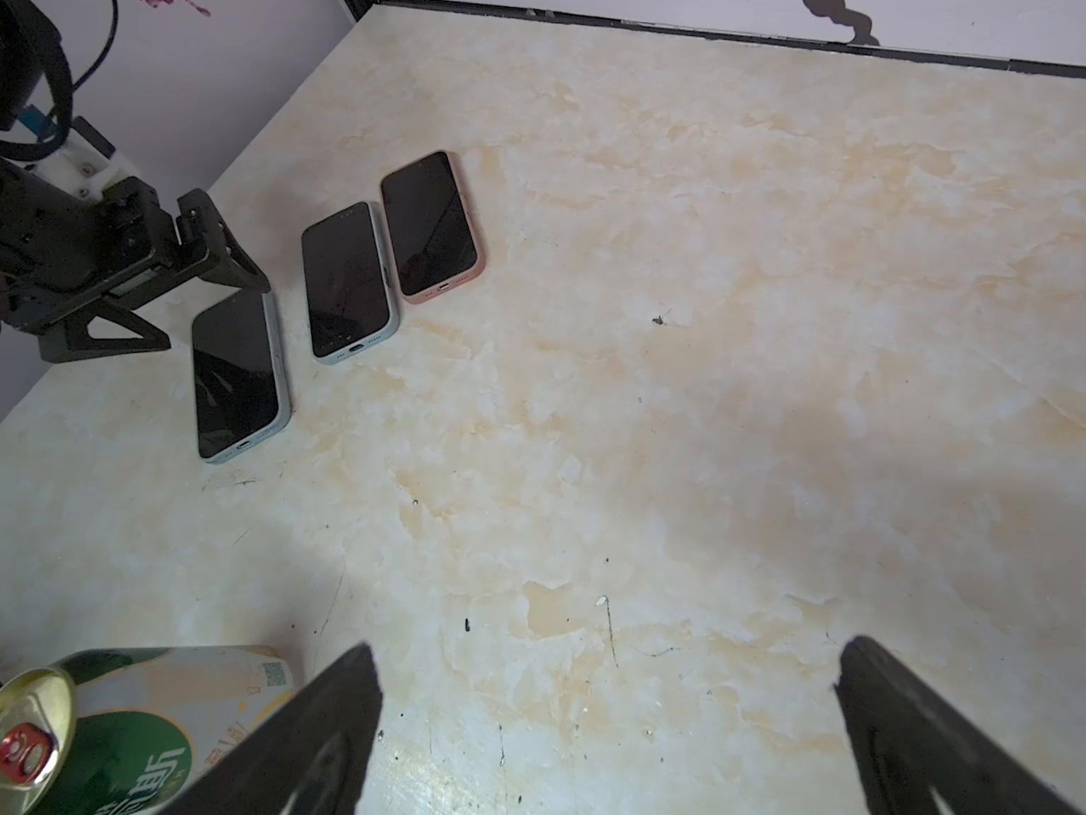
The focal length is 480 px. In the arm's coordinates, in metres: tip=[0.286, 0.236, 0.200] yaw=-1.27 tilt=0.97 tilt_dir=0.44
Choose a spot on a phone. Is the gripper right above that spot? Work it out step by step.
Phone: pixel (236, 373)
Where the gripper would land: (680, 673)
Error right in the image ≈ -0.352 m
Error up in the image ≈ 0.200 m
Image right, in the arm's axes = (cos(yaw), sin(yaw)) = (cos(-1.27), sin(-1.27)) = (0.296, -0.955)
Image up, in the arm's axes = (-sin(yaw), cos(yaw)) = (0.955, 0.296)
Move = error right × image right + error up × image up = -0.352 × (0.296, -0.955) + 0.200 × (0.955, 0.296) = (0.087, 0.395) m
Goal = tip + move = (0.286, 0.236) + (0.087, 0.395) = (0.373, 0.631) m
Length of the move = √(0.087² + 0.395²) = 0.404 m
Lined up (within 0.02 m)? 0.404 ≥ 0.02, so no
